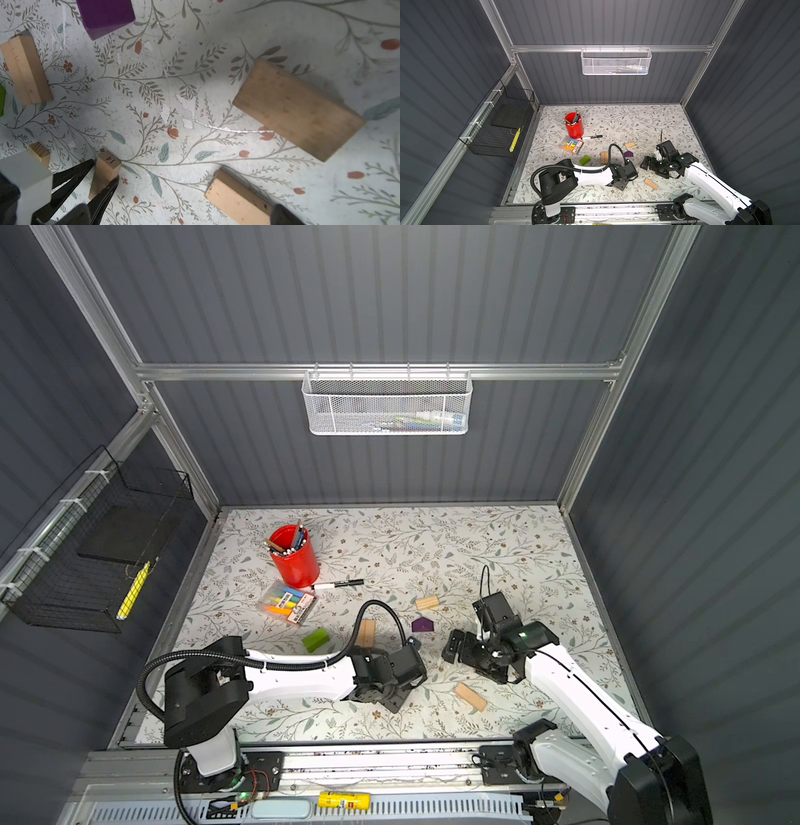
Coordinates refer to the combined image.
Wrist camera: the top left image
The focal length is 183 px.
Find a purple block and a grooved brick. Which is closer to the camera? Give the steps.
Purple block: at (104, 8), depth ≈ 14.9 cm
Grooved brick: at (25, 70), depth ≈ 22.2 cm
Compare the depths: 14.9 < 22.2
Closer to the camera: purple block
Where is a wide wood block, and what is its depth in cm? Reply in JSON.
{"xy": [295, 109], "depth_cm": 10.2}
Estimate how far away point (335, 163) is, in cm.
12.6
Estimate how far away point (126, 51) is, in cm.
17.3
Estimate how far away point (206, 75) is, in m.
0.147
